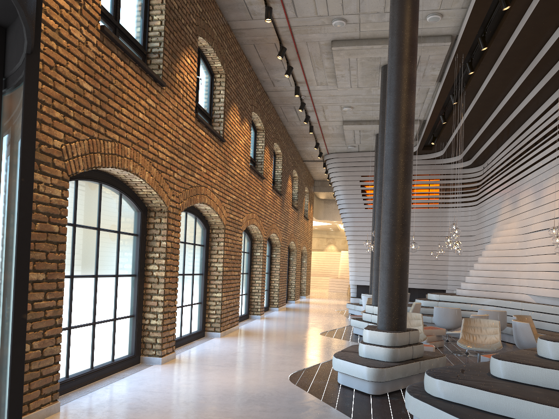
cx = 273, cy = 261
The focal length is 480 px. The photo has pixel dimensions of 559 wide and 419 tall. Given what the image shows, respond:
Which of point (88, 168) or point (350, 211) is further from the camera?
point (350, 211)

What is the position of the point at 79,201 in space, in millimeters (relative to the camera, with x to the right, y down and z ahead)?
(-2174, -678, 5394)

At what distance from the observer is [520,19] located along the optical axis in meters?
8.38

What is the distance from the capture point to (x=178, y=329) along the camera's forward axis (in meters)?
8.46

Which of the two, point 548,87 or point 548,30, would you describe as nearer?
point 548,30

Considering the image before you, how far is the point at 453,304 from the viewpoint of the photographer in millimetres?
12717

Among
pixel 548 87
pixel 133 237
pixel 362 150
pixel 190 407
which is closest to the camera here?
pixel 190 407

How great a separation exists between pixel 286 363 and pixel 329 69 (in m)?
7.29

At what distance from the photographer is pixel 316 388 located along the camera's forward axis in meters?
5.87

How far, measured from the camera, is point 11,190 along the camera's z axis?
8.69ft

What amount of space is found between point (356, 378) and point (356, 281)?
45.1 feet

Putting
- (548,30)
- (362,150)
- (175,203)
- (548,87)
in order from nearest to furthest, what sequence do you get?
(175,203), (548,30), (548,87), (362,150)

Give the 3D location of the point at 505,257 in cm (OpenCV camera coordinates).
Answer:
(588, -10, 1223)

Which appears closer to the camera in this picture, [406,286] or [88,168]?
[88,168]

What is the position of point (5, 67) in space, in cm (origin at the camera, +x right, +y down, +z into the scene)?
(-150, -108, 269)

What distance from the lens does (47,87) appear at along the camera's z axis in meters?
4.20

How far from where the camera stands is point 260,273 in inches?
527

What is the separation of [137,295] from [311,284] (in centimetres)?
3131

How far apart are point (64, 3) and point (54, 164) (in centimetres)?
148

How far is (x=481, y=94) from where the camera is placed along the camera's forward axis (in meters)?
11.4

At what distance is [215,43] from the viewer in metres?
8.67

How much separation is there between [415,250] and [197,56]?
4700mm

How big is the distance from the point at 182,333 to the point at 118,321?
7.72 feet
